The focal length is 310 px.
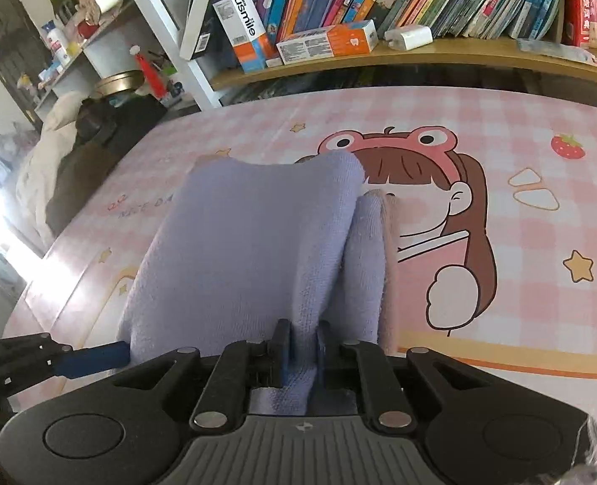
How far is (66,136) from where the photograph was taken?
58.9 centimetres

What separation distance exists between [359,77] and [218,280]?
20.37 inches

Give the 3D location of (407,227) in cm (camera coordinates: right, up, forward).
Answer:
(7.7, 1.1, 21.5)

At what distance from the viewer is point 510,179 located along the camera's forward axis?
0.673ft

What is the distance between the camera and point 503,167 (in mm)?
215

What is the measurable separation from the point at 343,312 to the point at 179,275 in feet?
0.34

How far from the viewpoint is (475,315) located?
0.16m

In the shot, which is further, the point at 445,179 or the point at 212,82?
the point at 212,82

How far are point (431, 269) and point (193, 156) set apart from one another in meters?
0.36

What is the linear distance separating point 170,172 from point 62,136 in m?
0.46

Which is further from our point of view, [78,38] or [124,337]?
[78,38]

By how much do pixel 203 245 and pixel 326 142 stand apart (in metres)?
0.20

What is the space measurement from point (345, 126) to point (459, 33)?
23.6 centimetres

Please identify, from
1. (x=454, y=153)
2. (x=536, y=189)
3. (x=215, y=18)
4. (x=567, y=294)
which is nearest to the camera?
(x=567, y=294)

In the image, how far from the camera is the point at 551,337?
0.13 metres

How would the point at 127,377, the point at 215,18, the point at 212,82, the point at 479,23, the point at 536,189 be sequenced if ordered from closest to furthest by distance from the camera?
the point at 127,377
the point at 536,189
the point at 479,23
the point at 215,18
the point at 212,82

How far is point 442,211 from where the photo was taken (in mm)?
212

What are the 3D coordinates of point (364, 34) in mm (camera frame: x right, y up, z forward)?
(87, 280, 348)

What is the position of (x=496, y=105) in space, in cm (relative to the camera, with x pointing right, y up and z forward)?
(21.5, 15.2, 26.8)

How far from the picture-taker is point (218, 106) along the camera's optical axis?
54.6 cm

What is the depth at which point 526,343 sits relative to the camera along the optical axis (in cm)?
13.3

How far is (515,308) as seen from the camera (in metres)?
0.15

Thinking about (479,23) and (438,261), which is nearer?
(438,261)
